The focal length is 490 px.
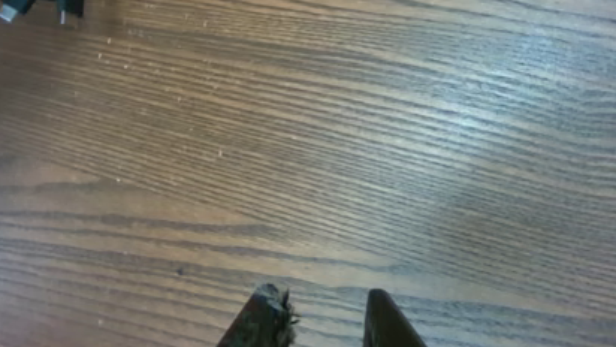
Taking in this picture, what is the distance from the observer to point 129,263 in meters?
0.283

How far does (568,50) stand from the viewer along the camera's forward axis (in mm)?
193

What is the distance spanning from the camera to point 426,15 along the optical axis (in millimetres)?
213

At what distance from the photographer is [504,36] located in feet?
0.661

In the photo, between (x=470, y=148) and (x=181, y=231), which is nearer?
(x=470, y=148)

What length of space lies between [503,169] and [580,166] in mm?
31

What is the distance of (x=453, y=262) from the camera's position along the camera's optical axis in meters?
0.216

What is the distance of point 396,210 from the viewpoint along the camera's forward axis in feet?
0.736

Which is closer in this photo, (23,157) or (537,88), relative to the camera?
(537,88)

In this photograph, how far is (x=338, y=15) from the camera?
229mm

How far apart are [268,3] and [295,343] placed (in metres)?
0.171

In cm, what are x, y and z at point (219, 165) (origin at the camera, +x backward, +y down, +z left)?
(-25.8, -0.5, 4.6)

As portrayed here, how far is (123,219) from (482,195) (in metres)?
0.196

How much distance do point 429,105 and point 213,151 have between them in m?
0.115

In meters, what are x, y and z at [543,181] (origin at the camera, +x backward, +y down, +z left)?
(-0.200, 0.003, -0.099)

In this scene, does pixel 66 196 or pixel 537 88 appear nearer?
pixel 537 88

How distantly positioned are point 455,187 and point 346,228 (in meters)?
0.055

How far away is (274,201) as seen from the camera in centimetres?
24.7

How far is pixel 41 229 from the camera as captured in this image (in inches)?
12.08

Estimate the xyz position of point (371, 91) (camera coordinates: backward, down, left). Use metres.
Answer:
(-0.225, -0.038, -0.030)

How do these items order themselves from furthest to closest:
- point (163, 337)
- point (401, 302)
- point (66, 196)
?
1. point (66, 196)
2. point (163, 337)
3. point (401, 302)

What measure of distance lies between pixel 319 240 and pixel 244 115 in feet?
0.241

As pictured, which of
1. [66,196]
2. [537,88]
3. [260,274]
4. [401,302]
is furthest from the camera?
[66,196]
